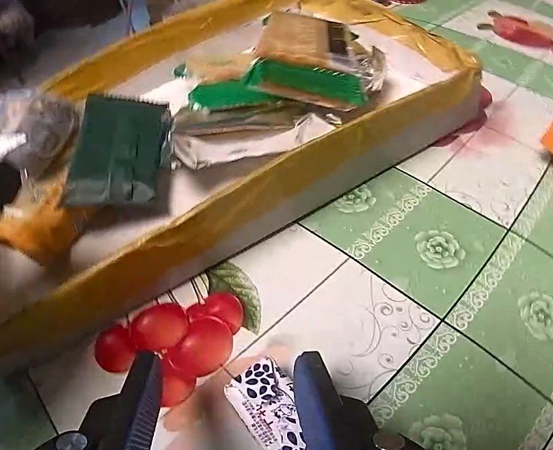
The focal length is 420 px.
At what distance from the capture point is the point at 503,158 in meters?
0.197

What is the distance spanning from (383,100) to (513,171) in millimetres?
89

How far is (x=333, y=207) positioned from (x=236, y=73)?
0.080 meters

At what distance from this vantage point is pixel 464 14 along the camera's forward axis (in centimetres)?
33.5

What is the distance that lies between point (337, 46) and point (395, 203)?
3.06 inches

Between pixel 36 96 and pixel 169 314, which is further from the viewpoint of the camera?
pixel 36 96

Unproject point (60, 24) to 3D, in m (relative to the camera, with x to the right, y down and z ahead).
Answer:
(-2.078, -2.066, 3.471)

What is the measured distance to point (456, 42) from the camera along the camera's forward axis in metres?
0.294

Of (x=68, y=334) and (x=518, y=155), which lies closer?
(x=68, y=334)

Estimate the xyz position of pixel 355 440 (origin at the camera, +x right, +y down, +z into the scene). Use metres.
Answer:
(0.018, 0.045, 0.079)

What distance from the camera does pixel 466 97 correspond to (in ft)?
0.650

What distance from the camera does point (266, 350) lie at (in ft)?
0.481

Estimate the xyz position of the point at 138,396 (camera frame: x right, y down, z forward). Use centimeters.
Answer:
(-3.2, 4.0, 8.9)

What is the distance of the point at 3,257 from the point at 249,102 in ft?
0.518

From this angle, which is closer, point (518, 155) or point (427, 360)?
point (427, 360)

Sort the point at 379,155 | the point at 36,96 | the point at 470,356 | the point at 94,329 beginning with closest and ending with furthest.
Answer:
the point at 470,356, the point at 94,329, the point at 379,155, the point at 36,96

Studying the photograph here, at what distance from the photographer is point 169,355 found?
0.491ft

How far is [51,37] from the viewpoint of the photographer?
3410mm

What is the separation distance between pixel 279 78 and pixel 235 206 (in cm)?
5.8

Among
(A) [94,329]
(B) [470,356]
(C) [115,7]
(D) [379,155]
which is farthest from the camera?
(C) [115,7]

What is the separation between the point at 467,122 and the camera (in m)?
0.215

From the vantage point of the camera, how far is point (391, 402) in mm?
126

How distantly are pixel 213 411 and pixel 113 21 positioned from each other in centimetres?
378.5
